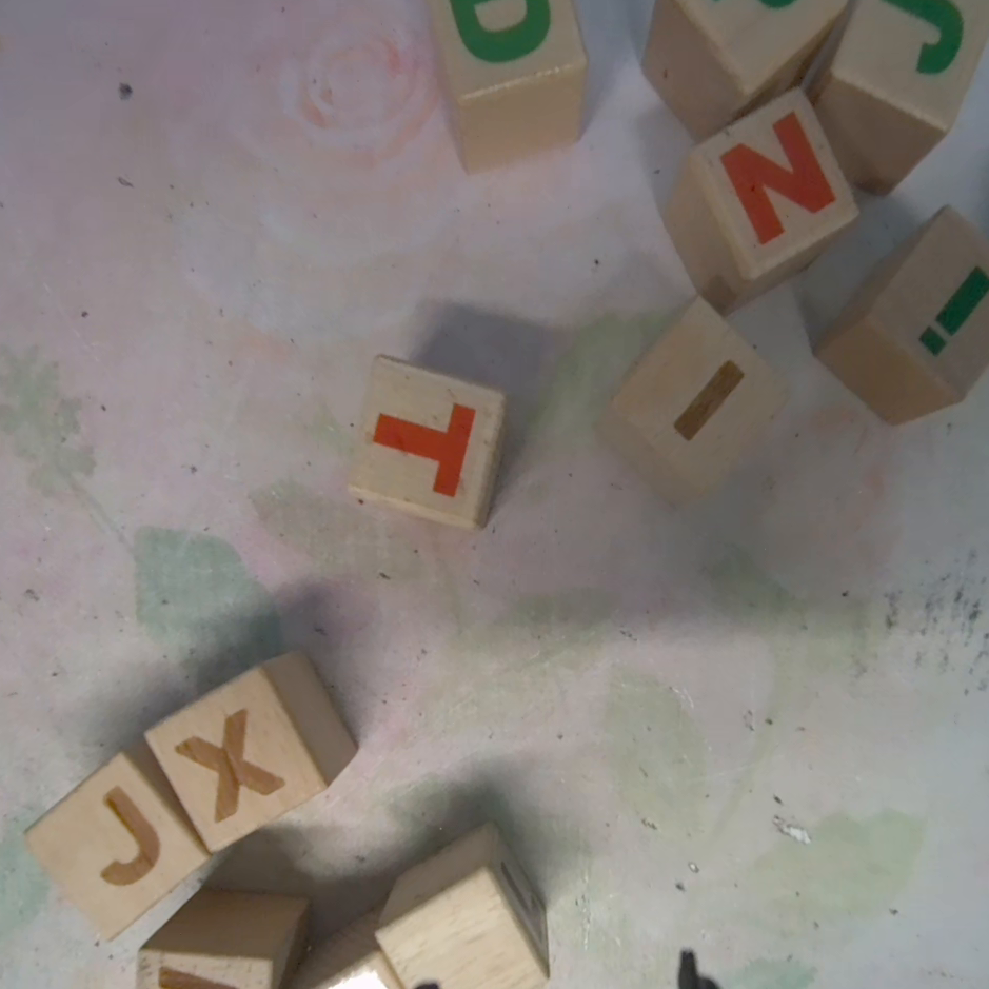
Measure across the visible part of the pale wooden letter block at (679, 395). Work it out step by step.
Actual span ≈ 3.0 cm
Endpoints: (639, 359), (744, 453)
Apparent span = sqrt((744 - 639)^2 + (453 - 359)^2) = 141 px
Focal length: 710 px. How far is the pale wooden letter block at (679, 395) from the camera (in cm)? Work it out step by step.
Distance from the camera = focal length * actual span / apparent span = 710 * 3.0 / 141 = 15.1 cm
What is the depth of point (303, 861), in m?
0.19
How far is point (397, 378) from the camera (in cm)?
15.5
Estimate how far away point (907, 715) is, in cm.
19.4
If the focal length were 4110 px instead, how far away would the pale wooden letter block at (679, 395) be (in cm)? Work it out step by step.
Distance from the camera = focal length * actual span / apparent span = 4110 * 3.0 / 141 = 87.4 cm
